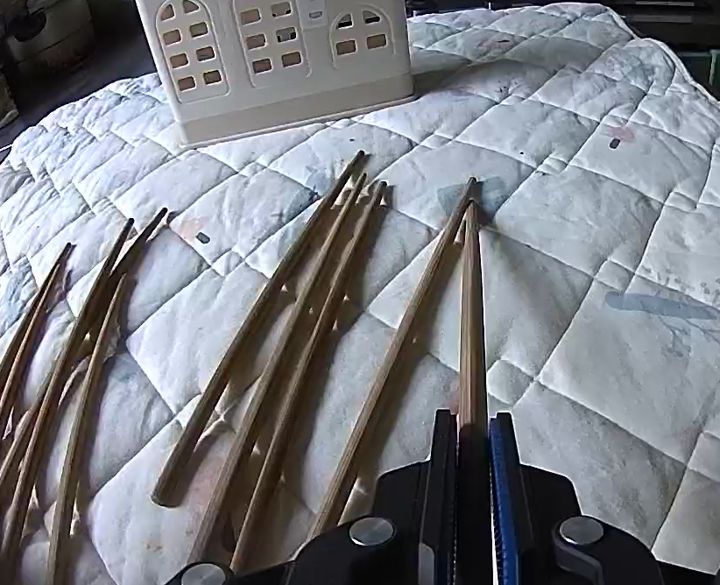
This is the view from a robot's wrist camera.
1. Work out which of the spot at pixel (423, 398) and the spot at pixel (277, 16) is closer to the camera.
The spot at pixel (423, 398)
2. What is the true 3D distance from the spot at pixel (404, 262) to the spot at pixel (189, 159), in cm? Roughly is fine.
22 cm
3. Camera-to-spot at pixel (404, 262) range, in cm? Roughly is fine.
26 cm
4. closest to cam between the spot at pixel (491, 137) and the spot at pixel (189, 159)?
The spot at pixel (491, 137)
5. What is the distance between the camera and the spot at pixel (213, 144), in cm? Roughly is fine.
40 cm
